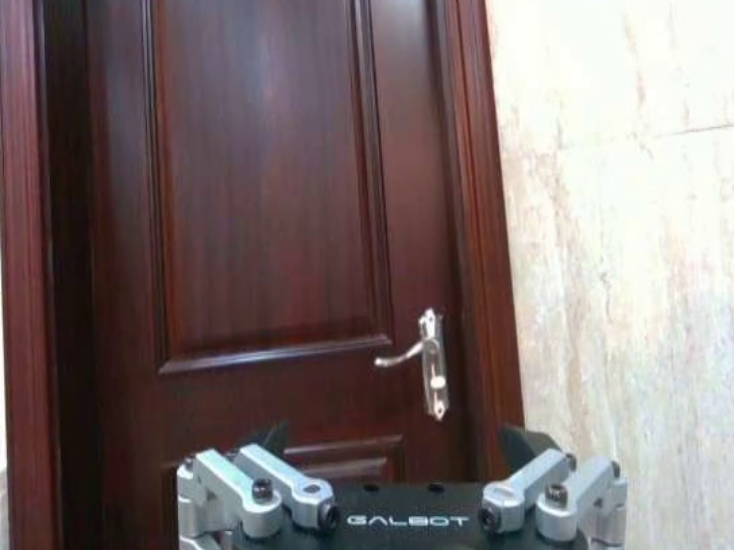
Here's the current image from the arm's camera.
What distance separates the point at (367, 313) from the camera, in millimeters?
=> 798
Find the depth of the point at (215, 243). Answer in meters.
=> 0.826
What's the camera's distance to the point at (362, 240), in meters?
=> 0.810
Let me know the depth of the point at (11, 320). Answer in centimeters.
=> 71.6
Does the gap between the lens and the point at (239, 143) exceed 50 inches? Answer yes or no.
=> No
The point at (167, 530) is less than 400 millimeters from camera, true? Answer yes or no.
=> No
